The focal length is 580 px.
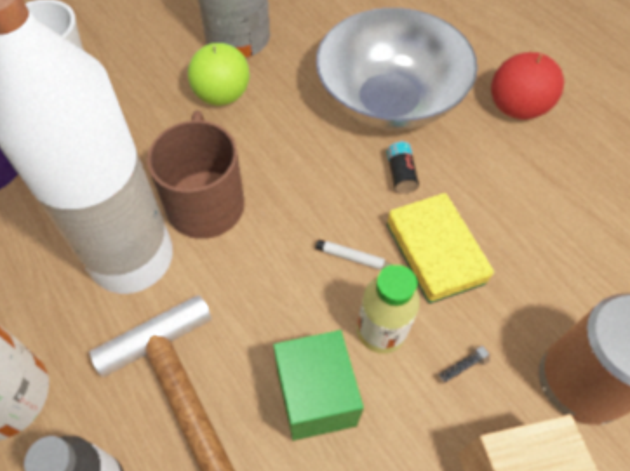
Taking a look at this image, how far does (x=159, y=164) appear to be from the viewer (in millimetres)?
568

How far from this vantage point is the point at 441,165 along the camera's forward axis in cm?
64.7

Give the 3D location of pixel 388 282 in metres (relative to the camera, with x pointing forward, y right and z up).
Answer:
(0.460, 0.056, -0.036)

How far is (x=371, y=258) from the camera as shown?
1.886 feet

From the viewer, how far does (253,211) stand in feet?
2.010

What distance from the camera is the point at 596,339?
1.429 ft

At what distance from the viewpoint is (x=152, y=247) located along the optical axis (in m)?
0.526

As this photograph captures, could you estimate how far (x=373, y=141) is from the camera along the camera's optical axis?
662 millimetres

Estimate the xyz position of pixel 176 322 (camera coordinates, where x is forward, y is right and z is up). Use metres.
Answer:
(0.521, -0.126, -0.079)

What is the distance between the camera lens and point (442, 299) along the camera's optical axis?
1.861 feet

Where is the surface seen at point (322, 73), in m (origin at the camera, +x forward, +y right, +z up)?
(0.655, 0.007, 0.181)

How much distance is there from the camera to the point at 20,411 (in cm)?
46.6
